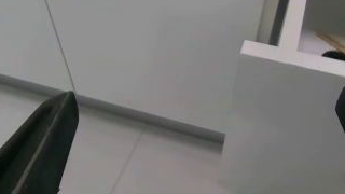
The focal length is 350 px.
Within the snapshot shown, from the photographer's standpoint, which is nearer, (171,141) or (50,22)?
(50,22)

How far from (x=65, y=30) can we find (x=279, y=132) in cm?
51.3

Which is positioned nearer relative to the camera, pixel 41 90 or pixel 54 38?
pixel 54 38

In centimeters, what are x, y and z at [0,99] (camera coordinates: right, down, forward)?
(-46.1, 0.7, 96.5)

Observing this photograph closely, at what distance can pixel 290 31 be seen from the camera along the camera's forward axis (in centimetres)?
36.3

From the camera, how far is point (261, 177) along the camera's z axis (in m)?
0.391

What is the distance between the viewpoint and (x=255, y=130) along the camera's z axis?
34.4cm

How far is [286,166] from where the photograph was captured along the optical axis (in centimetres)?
36.3

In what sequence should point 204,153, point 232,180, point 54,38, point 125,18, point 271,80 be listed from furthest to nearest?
point 204,153
point 54,38
point 125,18
point 232,180
point 271,80

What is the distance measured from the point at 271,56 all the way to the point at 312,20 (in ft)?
1.233

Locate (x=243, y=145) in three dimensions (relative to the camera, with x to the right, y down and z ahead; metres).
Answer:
(0.073, 0.049, 0.364)

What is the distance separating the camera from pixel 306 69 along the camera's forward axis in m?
0.277

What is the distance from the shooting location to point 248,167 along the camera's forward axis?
1.269ft

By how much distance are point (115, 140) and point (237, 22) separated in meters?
0.461

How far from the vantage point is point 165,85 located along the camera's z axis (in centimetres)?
72.6

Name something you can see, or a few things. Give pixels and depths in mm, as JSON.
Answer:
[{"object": "drawer", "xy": [303, 122], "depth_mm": 315}, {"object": "chopsticks", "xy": [344, 48], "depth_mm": 557}]

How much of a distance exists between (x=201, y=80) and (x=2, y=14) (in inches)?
16.64

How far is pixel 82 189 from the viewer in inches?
31.59
